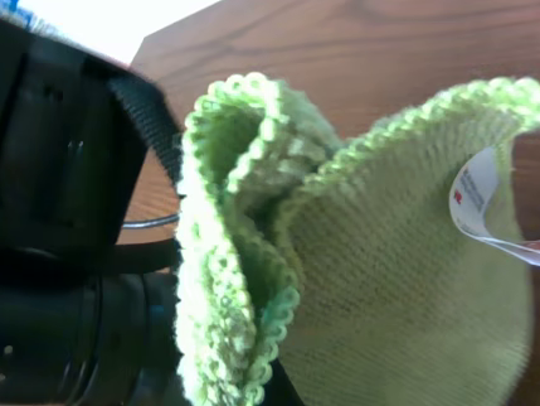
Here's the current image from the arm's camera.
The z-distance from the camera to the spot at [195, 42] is 594 millimetres.
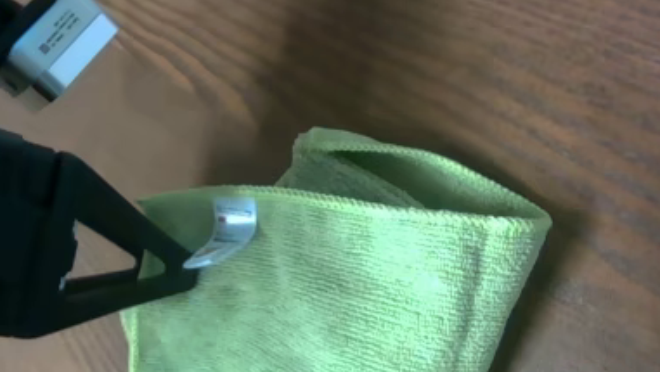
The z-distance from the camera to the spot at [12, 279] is 173 millimetres.
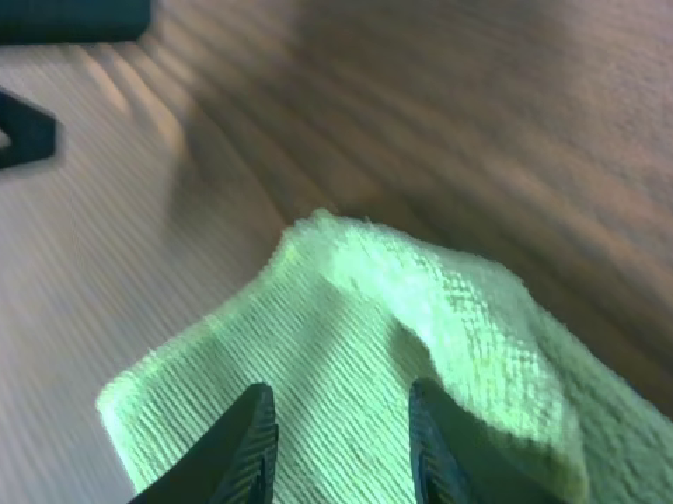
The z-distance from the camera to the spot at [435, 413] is 76 millimetres.
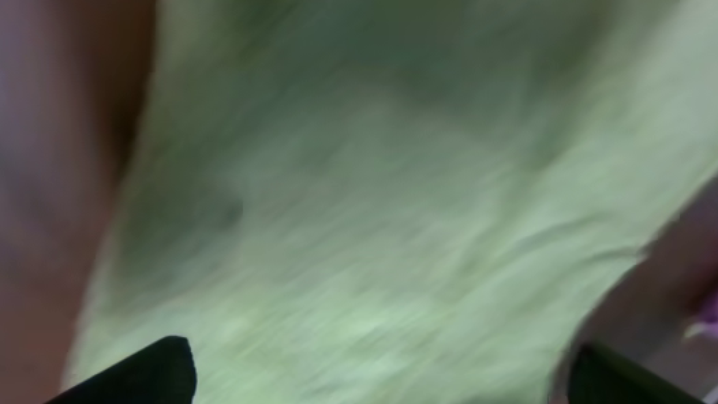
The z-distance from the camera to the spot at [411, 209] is 161 millimetres.
